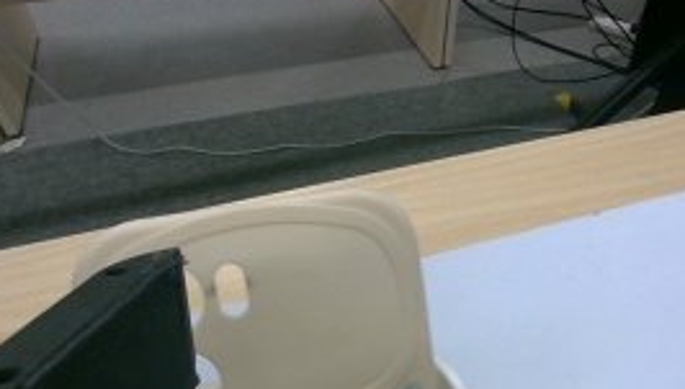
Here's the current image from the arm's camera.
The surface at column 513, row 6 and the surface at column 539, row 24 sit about 13.5 cm from each other.
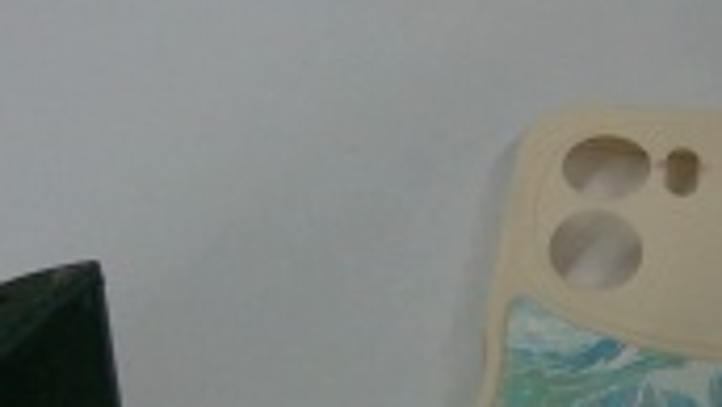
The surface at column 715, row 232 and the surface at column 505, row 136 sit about 5.6 cm from each other.
